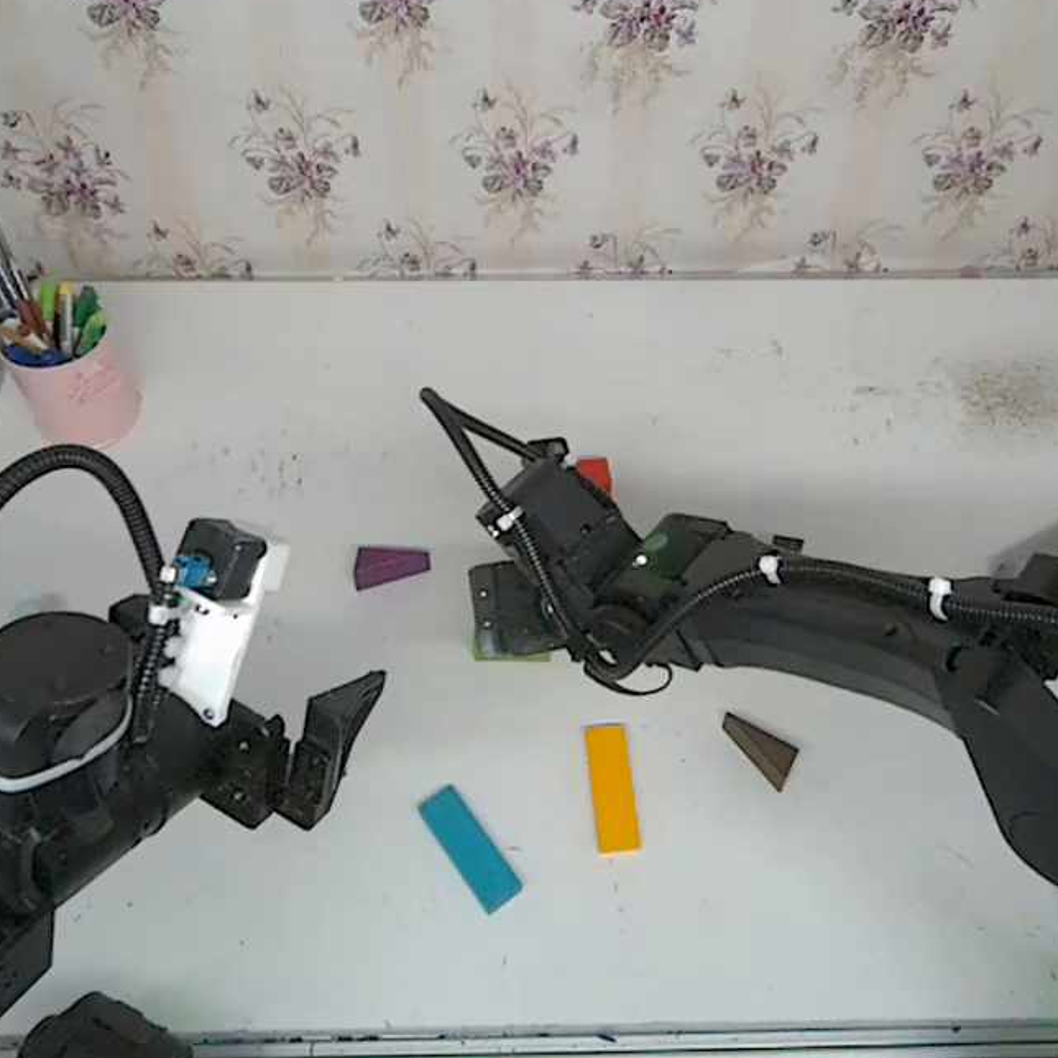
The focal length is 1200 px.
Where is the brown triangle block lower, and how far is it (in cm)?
(774, 758), 88.2 cm
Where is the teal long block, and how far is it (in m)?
(446, 810), 0.871 m
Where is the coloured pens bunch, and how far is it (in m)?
(36, 322), 1.041 m
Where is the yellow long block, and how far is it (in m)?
(605, 746), 0.907 m
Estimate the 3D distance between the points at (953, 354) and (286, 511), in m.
0.65
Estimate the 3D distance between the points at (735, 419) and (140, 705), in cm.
67.8
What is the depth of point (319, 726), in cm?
57.6
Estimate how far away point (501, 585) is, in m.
0.83
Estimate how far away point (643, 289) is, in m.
1.24
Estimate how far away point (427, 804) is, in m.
0.87
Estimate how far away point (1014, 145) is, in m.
1.17
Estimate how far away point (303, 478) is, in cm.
107.1
